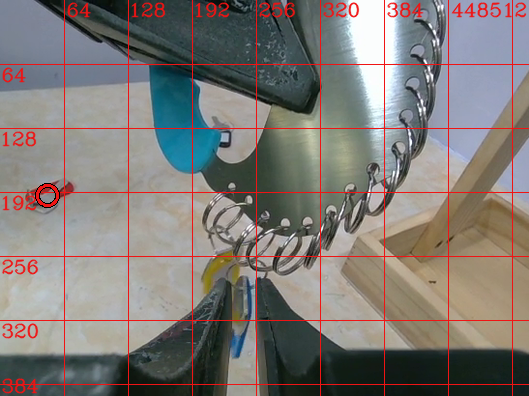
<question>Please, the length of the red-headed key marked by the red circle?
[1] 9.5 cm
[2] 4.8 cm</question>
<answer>2</answer>
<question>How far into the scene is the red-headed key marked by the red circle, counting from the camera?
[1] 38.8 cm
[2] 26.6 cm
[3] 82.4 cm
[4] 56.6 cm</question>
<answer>1</answer>
